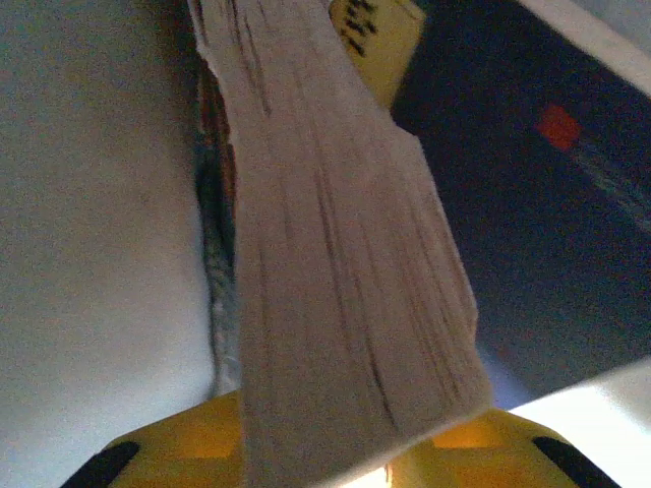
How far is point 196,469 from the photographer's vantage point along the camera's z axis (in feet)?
0.192

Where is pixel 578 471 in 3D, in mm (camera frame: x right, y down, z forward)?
(34, 31, 54)

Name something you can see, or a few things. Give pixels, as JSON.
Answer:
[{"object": "book", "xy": [337, 254]}]

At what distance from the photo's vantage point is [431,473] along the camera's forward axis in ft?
0.178

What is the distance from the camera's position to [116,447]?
61mm

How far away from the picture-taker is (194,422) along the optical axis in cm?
7.1

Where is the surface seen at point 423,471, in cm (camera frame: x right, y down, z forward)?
(1.3, 3.2, 5.6)

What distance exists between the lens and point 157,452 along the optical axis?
60 mm

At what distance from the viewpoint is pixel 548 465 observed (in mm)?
55

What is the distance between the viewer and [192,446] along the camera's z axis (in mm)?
69

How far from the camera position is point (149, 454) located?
59mm
